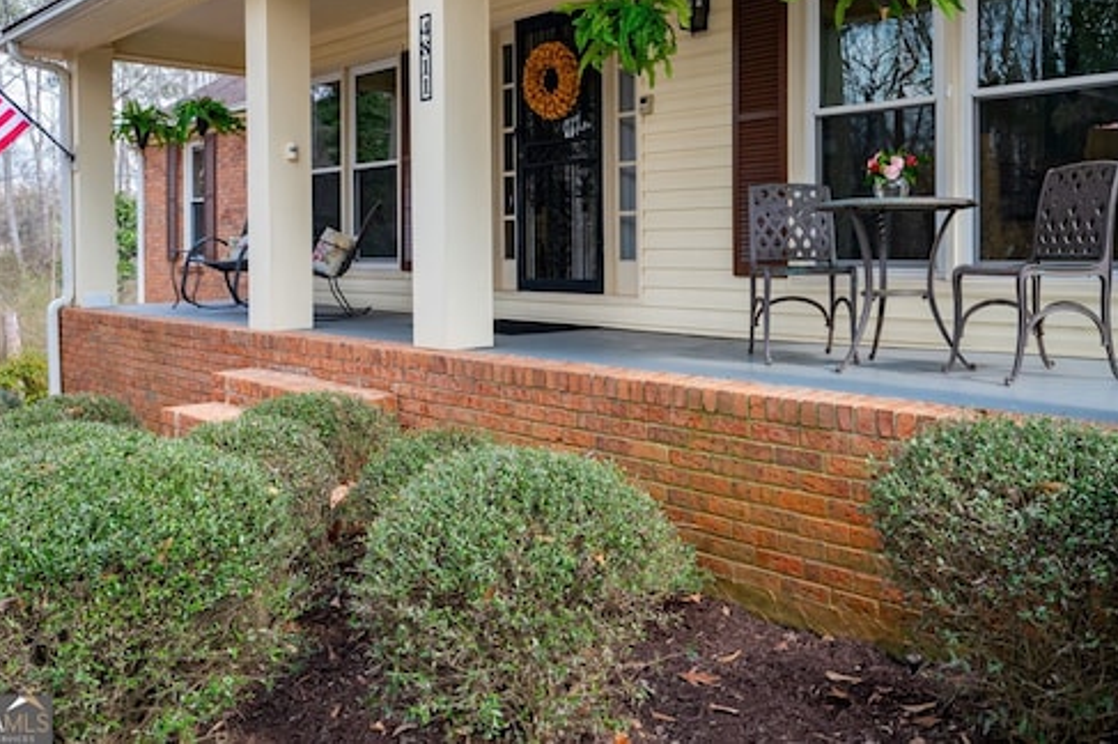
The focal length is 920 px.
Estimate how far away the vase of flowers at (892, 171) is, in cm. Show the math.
Endpoints: (865, 171), (918, 171)
Real size ≈ 22.3 cm
Apparent size = 918 − 865 = 53 px
Depth = focal length × real size / apparent size = 920 × 22.3 / 53 = 387.1 cm
